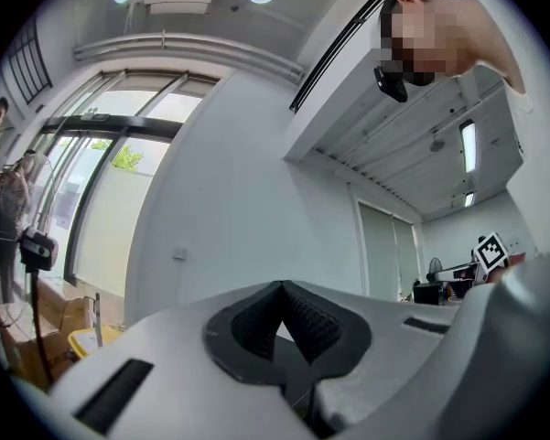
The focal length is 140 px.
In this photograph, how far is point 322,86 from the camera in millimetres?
888

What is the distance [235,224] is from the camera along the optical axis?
111.1 centimetres

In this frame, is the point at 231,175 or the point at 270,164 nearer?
the point at 231,175

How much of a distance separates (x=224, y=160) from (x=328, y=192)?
130.5 cm

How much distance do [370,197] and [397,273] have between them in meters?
1.837

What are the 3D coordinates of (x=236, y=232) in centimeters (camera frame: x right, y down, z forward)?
(-31.0, 10.5, 109.5)

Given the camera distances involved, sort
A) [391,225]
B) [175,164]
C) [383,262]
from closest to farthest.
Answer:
[175,164] → [383,262] → [391,225]

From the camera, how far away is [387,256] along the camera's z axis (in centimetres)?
224.3

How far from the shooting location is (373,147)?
1473 millimetres

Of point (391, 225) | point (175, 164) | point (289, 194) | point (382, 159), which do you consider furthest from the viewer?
point (391, 225)

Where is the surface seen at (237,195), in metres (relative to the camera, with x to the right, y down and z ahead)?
(-0.332, -0.217, 1.186)

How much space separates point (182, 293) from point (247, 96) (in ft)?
8.534

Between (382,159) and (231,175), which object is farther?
(382,159)

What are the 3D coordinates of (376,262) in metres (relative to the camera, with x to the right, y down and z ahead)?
(1.745, 0.765, 2.021)

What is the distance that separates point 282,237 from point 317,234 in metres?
0.415

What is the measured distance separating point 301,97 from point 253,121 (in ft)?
3.312

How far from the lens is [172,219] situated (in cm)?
92.2

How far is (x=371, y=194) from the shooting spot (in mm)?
2156

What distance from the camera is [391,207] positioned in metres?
2.523

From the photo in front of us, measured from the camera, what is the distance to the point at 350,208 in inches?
71.23

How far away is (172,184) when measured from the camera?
981 millimetres

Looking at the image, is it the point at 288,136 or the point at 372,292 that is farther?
the point at 372,292

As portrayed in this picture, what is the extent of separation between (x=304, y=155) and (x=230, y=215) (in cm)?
105.8
